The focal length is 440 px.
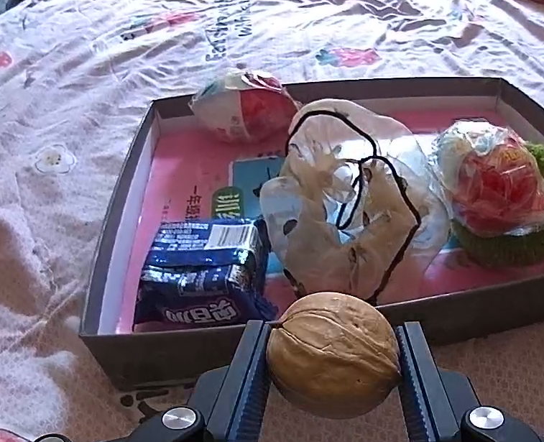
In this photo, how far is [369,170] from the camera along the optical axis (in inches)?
8.22

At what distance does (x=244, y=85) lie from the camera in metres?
0.297

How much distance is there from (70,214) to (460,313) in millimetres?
242

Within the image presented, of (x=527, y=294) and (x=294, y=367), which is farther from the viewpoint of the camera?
(x=527, y=294)

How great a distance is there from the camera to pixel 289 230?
0.667 ft

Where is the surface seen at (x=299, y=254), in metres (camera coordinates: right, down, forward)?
(0.012, 0.015, 0.199)

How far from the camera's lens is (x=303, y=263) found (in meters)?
0.198

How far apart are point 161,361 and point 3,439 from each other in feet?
0.275

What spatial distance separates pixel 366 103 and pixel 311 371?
29.2 cm

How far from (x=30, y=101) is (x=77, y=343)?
30.5 centimetres

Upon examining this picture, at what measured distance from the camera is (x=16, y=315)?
22.0cm

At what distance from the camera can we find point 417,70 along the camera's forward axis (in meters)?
0.436

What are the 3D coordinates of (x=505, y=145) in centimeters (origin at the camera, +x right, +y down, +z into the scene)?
(10.6, -3.5, 18.2)

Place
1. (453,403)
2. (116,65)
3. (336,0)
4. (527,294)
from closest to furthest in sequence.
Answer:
(453,403) → (527,294) → (116,65) → (336,0)

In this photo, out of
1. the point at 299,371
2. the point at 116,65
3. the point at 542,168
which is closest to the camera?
the point at 299,371

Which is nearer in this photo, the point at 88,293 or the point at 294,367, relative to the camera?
the point at 294,367

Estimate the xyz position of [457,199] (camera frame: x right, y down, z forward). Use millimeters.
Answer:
(84, -10, 190)

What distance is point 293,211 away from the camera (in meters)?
0.207

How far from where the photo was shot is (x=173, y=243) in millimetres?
210

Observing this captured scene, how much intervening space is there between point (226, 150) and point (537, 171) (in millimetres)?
214

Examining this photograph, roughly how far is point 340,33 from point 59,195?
0.380 metres

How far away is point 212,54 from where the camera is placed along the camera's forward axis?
46.8 centimetres

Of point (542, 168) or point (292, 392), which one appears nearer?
point (292, 392)
